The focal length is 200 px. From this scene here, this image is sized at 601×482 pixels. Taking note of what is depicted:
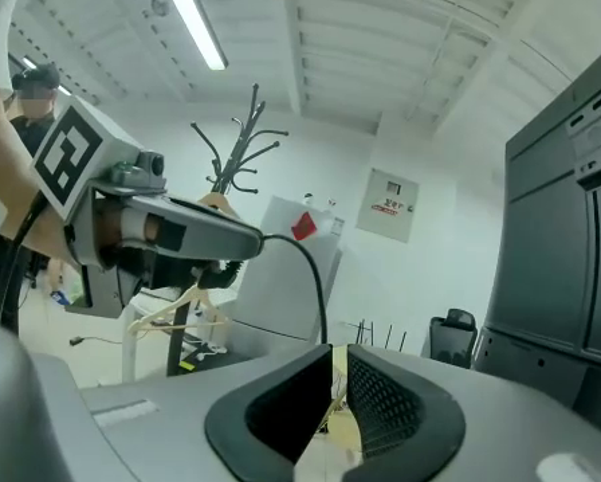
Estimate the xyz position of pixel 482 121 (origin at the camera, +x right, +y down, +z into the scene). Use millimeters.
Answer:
(1669, -1187, 1276)

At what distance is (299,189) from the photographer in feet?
6.256

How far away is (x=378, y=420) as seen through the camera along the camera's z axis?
0.066 m

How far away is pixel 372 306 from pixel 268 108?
2.413 metres

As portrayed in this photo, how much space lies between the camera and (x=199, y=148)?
220.1 centimetres

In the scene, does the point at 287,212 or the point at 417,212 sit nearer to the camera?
the point at 287,212

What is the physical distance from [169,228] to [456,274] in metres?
2.045

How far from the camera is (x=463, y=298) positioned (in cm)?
143.6

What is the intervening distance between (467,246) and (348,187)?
1.316 m

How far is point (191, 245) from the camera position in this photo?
0.447 feet

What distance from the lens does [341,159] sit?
6.278ft

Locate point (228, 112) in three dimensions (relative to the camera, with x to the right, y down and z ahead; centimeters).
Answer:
(-93.0, -156.8, 225.9)

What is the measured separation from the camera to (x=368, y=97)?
1.706 metres

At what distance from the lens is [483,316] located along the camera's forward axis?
54.64 inches

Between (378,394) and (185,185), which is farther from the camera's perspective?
(185,185)

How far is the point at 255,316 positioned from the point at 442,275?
5.009ft

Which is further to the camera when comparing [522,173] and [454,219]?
[454,219]

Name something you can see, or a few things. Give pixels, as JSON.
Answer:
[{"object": "cable", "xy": [319, 289]}]
